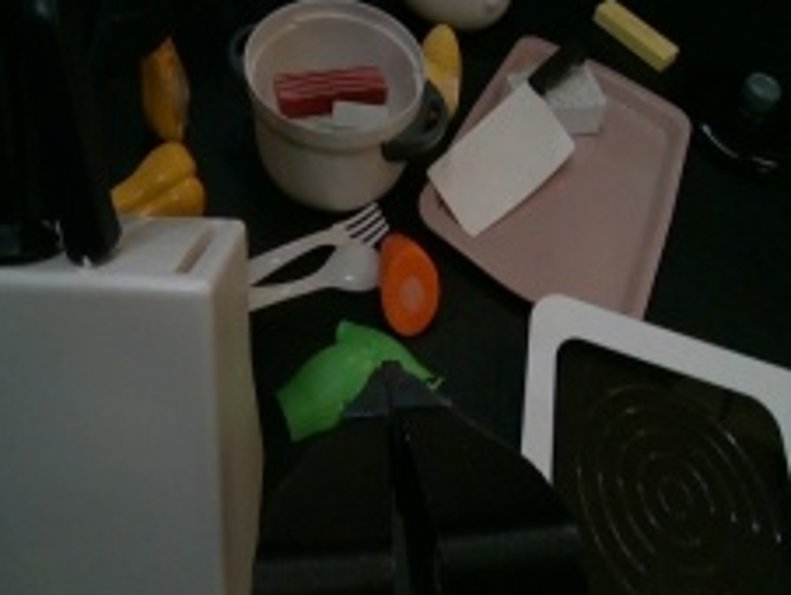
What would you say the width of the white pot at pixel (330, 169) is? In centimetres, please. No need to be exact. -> 10 cm.
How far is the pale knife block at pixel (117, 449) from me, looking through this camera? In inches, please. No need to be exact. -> 6 in.
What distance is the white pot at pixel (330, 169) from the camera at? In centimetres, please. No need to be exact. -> 30 cm.
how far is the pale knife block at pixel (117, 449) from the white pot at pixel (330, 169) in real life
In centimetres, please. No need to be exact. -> 18 cm.
